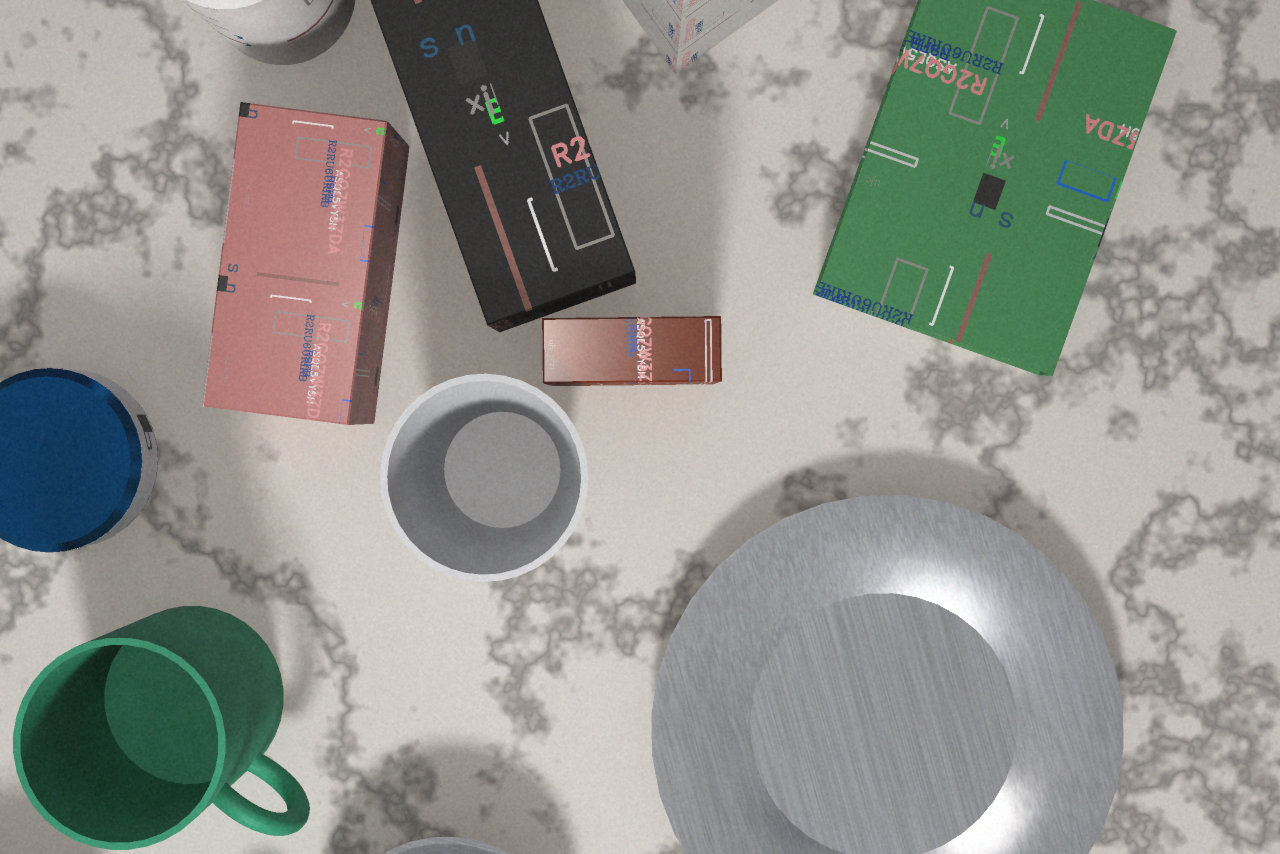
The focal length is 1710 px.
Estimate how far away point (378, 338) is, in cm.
79.7
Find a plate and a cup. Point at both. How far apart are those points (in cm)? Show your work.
Plate: at (887, 692), depth: about 81.5 cm
Cup: at (484, 477), depth: about 81.4 cm
Offset across the image: about 21.8 cm
Depth offset = 81.5 - 81.4 = 0.1 cm
Distance = sqrt(offset across the image^2 + depth offset^2) = sqrt(21.8^2 + 0.1^2) = 21.8 cm
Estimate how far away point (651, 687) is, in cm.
81.9
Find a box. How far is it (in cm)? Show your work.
Position in the image: (306, 265)
Edges: (287, 416), (326, 113)
Span in the image = sqrt((326 - 287)^2 + (416 - 113)^2) = 305 px
Physical span: about 13.3 cm
Distance = focal length * physical span / span in the image = 1710 * 13.3 / 305 = 74.6 cm
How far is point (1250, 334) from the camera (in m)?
0.818
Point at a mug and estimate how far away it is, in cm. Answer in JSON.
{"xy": [155, 731], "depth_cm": 81.6}
